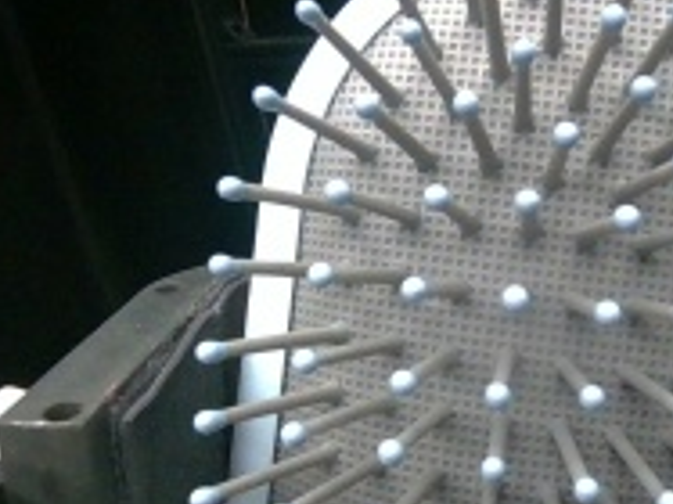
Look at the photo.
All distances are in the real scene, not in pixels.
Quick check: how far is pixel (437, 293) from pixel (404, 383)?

About 1.1 centimeters

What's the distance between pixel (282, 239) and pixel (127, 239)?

About 134.4 centimeters

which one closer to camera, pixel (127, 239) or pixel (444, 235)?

Pixel (444, 235)

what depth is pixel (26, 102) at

About 125.1 centimeters

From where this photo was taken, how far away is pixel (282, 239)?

About 9.9 centimeters

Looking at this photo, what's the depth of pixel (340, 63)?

About 9.8 centimeters

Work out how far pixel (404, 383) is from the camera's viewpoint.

About 8.7 centimeters

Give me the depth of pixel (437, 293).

About 9.0 centimeters

